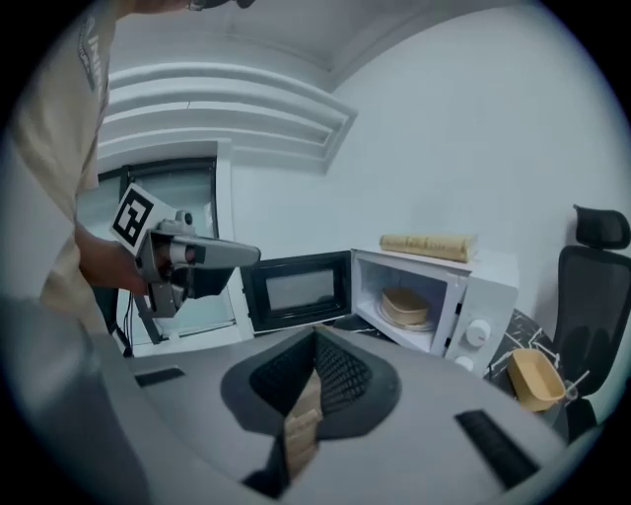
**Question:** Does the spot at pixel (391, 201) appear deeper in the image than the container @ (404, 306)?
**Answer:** yep

